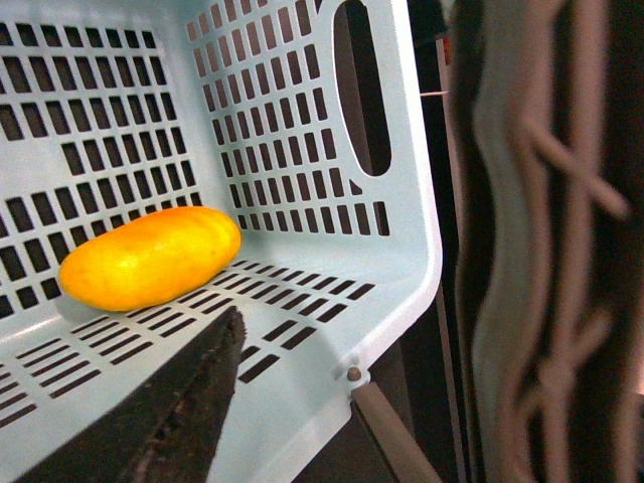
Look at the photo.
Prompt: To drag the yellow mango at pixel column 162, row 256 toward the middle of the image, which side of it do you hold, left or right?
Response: right

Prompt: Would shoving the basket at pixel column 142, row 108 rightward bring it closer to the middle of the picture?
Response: yes

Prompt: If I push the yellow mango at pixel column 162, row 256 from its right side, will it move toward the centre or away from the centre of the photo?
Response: away from the centre

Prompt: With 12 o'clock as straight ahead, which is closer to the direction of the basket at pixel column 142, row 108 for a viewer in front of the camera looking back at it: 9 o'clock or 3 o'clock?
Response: 3 o'clock

